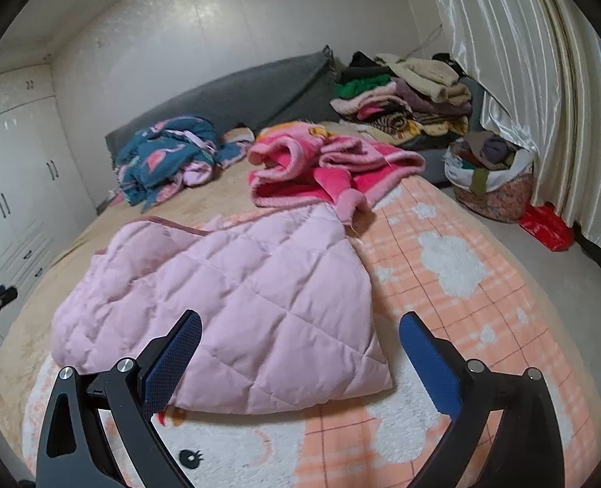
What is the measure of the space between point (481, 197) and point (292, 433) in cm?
136.1

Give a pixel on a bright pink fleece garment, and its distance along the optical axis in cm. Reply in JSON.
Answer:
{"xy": [314, 172], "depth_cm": 62.1}

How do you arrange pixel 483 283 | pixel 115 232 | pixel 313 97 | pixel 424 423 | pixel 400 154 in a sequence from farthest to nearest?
pixel 313 97
pixel 115 232
pixel 400 154
pixel 483 283
pixel 424 423

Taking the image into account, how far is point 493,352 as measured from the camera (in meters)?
0.188

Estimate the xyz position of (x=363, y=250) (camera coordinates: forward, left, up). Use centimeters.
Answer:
(40.8, -10.8, -1.1)

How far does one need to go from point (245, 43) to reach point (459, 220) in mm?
2152

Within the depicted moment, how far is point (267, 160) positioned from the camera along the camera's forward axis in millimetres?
729

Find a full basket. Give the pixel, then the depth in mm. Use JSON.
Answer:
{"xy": [490, 183], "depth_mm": 927}

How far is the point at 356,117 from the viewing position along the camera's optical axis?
140.3 cm

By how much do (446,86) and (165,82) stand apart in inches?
88.47

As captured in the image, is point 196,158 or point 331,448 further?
point 196,158

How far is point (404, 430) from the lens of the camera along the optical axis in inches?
6.44

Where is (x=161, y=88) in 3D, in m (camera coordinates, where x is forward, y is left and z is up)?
(1.643, 1.279, 1.431)

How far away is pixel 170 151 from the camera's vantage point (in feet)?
3.526

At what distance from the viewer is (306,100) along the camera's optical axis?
1.655 m

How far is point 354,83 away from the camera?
52.07 inches

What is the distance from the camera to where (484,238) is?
1.082 ft

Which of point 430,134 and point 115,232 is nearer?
point 115,232

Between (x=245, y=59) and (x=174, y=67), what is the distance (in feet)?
2.181
